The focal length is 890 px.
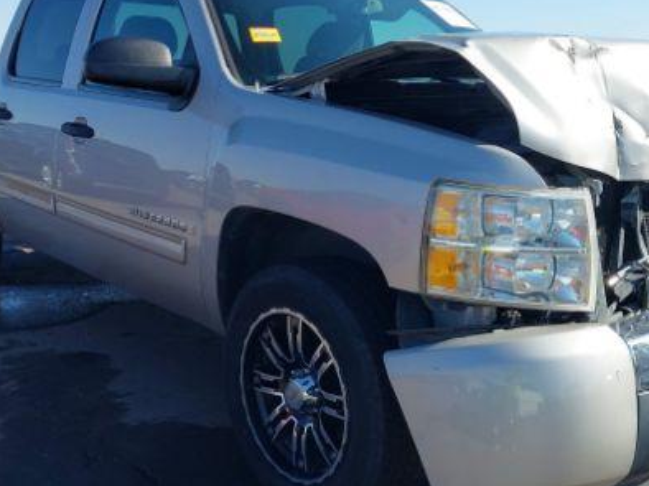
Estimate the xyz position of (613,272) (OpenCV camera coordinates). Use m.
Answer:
(0.90, 0.09, 2.73)

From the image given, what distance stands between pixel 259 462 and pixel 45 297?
3371 millimetres

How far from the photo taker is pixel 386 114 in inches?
115

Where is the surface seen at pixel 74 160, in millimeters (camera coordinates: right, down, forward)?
(-1177, -388, 4203)

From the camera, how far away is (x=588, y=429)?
7.41ft

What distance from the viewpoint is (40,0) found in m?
5.08

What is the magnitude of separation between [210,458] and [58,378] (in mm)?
1267

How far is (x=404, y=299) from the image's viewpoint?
8.43 ft

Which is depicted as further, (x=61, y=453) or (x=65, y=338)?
(x=65, y=338)

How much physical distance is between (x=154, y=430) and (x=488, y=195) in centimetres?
209

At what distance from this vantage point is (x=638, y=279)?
2703 millimetres

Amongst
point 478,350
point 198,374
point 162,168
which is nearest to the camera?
point 478,350

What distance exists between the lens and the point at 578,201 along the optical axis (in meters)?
2.41

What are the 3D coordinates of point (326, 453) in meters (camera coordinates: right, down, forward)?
(0.01, 0.72, 3.00)

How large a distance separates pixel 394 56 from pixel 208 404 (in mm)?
2080

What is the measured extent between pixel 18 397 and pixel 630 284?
2.87 metres

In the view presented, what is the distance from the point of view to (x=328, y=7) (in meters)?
4.07

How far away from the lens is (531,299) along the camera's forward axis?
7.76ft

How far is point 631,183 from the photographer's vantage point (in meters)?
2.83

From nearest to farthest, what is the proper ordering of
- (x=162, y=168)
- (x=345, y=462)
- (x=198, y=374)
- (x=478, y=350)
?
(x=478, y=350)
(x=345, y=462)
(x=162, y=168)
(x=198, y=374)

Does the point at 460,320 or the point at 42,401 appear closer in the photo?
the point at 460,320

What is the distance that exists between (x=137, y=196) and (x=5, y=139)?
157cm
